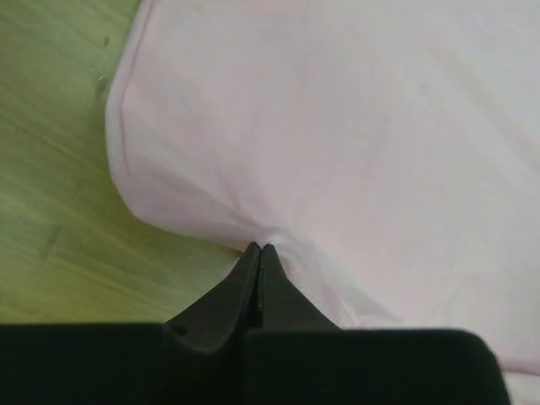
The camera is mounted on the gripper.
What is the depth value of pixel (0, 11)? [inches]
Roughly 8.4 in.
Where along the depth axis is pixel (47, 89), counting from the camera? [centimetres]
Looks like 22.7 cm.
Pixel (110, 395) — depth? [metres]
Somewhere near 0.031 m.
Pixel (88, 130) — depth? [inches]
9.3 in from the camera.
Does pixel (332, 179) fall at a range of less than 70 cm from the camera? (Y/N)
Y.
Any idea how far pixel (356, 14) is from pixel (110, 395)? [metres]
My estimate is 0.290 m.
